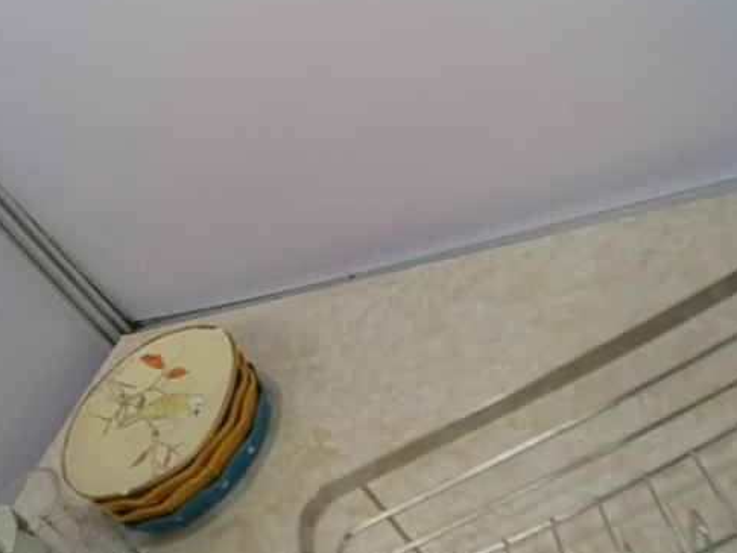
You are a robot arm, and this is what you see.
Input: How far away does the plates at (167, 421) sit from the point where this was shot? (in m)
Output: 0.683 m.
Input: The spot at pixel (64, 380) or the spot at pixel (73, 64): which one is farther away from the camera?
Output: The spot at pixel (64, 380).
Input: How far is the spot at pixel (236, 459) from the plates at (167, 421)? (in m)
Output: 0.083 m.
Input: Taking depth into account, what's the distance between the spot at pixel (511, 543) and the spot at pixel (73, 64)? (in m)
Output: 0.627 m.
